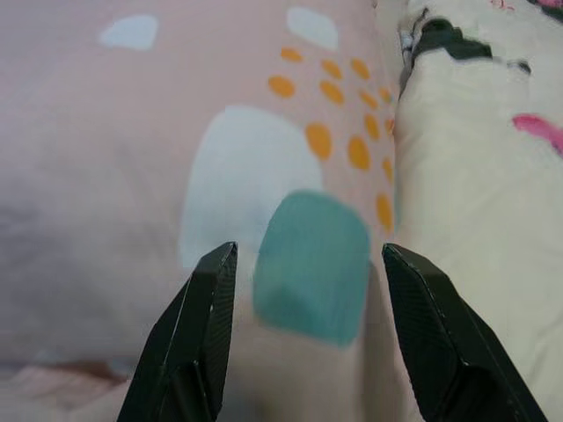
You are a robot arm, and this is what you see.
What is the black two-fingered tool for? It is used for grasping and holding objects.
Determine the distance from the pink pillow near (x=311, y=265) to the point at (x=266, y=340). 0.027 meters.
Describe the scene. Two black gripper fingers reach over soft pinkish fabric, perhaps a pillow, decorated with white shapes, orange dots and a teal patch. To the right is a cream-white fabric with pink and dark markings. The view is close up and somewhat blurry.
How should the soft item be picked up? Pinch a fold gently and lift slowly.
